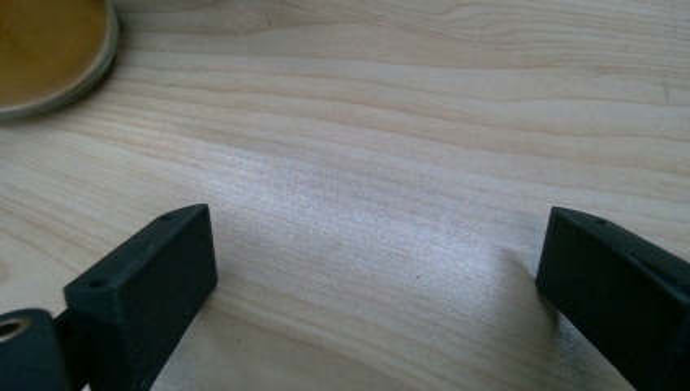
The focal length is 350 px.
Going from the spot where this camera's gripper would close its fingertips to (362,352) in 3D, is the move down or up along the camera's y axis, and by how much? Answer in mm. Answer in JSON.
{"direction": "down", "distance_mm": 26}

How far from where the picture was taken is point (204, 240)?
7.0 centimetres

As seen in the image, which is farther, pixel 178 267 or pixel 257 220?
pixel 257 220

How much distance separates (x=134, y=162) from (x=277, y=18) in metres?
0.069

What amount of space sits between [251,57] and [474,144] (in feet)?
0.249

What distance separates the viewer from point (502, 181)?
9.6 centimetres

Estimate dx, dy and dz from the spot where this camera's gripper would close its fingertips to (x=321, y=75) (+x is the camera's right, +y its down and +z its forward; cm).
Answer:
(-1.6, -4.7, 0.0)

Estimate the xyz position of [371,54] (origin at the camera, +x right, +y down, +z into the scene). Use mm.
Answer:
(9, -47, 117)

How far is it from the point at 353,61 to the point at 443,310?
3.19 inches

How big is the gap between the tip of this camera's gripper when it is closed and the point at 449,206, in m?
0.028

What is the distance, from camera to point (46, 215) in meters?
0.091

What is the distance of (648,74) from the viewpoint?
115mm

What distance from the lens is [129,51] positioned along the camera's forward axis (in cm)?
11.7

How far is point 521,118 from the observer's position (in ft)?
0.348

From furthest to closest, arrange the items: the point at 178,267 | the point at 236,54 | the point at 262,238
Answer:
the point at 236,54
the point at 262,238
the point at 178,267

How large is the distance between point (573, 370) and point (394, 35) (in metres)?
0.108

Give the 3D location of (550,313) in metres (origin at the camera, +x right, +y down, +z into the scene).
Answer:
(0.047, 0.027, 0.080)

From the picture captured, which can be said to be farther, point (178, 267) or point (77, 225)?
point (77, 225)

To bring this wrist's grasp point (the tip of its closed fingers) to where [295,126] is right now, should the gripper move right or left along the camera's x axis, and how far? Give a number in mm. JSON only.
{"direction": "left", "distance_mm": 23}

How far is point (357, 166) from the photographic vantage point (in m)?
0.097

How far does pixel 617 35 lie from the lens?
0.123 m

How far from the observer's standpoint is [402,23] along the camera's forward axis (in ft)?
0.406

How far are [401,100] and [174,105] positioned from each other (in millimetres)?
69

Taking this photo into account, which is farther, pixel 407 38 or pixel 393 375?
pixel 407 38

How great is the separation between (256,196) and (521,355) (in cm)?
7.3

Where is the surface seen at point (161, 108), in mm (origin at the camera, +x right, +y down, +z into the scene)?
(-55, -27, 106)

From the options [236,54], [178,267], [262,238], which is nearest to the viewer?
[178,267]
